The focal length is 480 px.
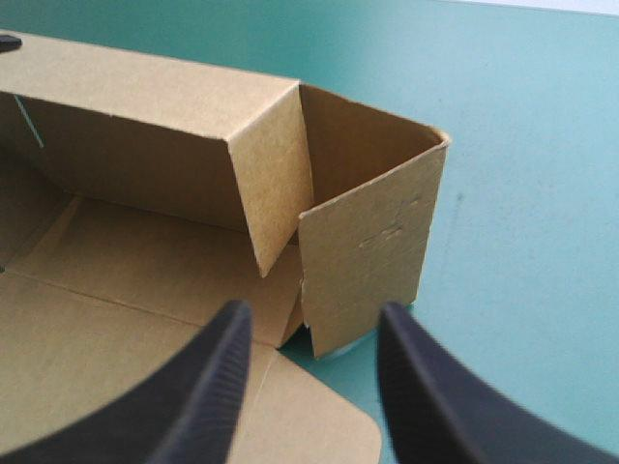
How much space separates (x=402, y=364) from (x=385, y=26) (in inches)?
25.02

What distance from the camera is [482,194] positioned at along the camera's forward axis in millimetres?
477

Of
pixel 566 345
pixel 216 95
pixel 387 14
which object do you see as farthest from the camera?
pixel 387 14

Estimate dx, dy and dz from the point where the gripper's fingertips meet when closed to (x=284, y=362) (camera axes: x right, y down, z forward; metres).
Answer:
(-0.020, 0.091, 0.265)

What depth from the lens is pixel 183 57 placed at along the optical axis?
0.65 meters

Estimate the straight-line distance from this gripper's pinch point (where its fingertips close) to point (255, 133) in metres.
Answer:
0.20

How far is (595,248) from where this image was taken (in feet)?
1.43

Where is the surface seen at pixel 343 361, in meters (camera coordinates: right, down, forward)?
(0.028, 0.122, 0.386)

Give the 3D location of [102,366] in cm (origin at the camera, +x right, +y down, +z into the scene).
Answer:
(-16.8, 12.8, 39.2)

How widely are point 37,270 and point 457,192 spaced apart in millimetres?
411

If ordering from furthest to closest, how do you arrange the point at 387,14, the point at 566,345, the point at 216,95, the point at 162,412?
1. the point at 387,14
2. the point at 566,345
3. the point at 216,95
4. the point at 162,412

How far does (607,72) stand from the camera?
0.58 metres

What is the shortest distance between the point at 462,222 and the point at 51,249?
0.40 m

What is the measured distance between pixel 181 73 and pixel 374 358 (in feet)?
0.86

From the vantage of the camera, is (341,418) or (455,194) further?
(455,194)

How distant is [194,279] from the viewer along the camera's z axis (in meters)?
0.43

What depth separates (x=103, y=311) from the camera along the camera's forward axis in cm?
42.1

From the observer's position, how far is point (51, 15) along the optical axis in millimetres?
728

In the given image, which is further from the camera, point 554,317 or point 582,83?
point 582,83

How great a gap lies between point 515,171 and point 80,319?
17.24 inches

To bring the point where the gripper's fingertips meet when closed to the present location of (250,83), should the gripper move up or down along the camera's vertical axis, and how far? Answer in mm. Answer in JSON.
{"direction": "up", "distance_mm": 119}

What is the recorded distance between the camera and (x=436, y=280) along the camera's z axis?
42.4 centimetres

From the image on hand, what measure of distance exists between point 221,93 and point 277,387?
8.91 inches

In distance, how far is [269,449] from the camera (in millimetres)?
350

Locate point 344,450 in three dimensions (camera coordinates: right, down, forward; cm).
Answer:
(2.6, 17.4, 34.7)

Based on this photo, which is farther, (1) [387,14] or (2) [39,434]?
(1) [387,14]

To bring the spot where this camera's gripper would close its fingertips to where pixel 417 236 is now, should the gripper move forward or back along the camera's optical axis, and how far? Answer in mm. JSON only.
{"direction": "forward", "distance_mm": 209}
